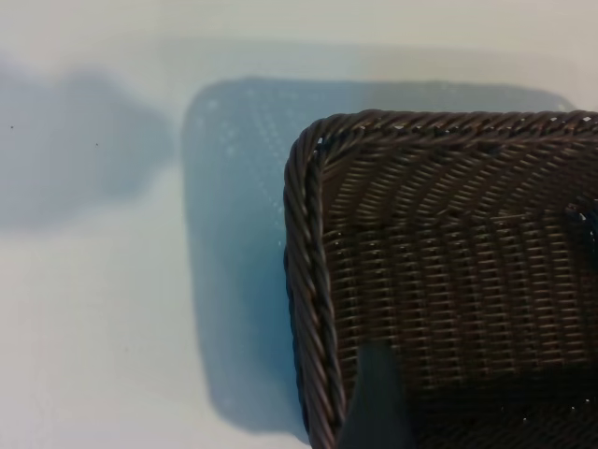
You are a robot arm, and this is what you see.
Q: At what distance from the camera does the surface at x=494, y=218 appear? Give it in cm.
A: 31.9 centimeters
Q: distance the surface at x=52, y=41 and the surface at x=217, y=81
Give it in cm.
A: 9.4 centimeters
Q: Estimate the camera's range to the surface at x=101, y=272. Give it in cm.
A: 26.9 centimeters
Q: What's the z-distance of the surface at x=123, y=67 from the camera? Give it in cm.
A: 28.7 centimeters
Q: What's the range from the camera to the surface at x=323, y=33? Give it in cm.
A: 32.5 centimeters
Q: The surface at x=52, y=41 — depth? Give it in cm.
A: 27.8 centimeters
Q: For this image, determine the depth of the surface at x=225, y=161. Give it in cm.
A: 29.7 centimeters
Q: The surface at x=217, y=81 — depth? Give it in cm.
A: 30.2 centimeters
